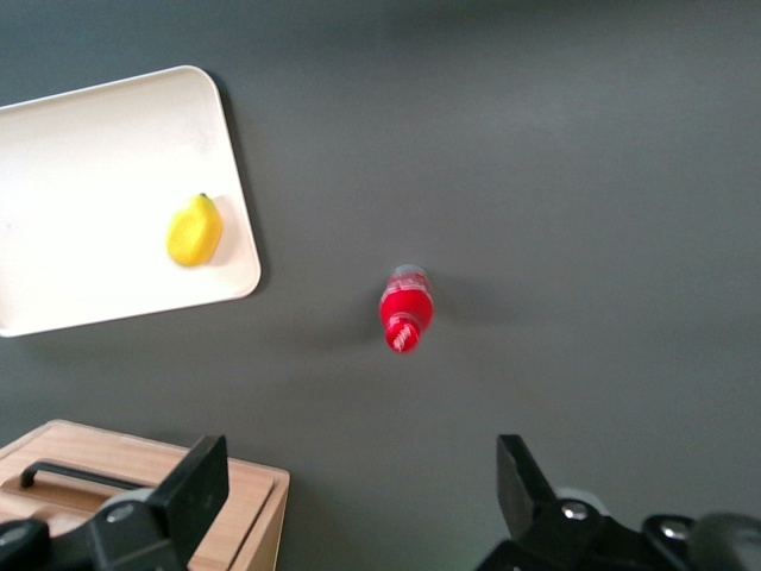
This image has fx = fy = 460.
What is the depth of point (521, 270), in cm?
52.1
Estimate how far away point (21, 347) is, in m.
0.57
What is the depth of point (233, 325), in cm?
55.4
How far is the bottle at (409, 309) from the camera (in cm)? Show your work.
Real size ≈ 5.0 cm
Opposite edges: (379, 309), (433, 309)
Size in the image = 433 - 379 = 54 px
Distance from the camera = focal length * real size / size in the image = 460 * 5.0 / 54 = 42.6 cm
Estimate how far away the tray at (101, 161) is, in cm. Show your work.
Real size ≈ 26.3 cm
Opposite edges: (92, 86), (133, 315)
Size in the image = sqrt((133 - 92)^2 + (315 - 86)^2) = 233 px
Distance from the camera = focal length * real size / size in the image = 460 * 26.3 / 233 = 51.9 cm
